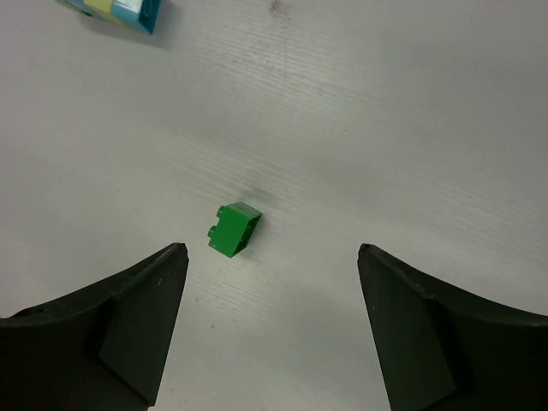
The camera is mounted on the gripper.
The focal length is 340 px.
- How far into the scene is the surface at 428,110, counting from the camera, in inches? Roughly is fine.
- approx. 9 inches
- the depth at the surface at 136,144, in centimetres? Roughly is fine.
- approx. 27 centimetres
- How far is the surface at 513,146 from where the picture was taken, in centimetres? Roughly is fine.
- approx. 21 centimetres
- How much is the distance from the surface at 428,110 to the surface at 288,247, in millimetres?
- approx. 133 millimetres
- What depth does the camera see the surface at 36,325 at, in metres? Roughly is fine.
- approx. 0.06 metres
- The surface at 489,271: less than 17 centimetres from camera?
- no
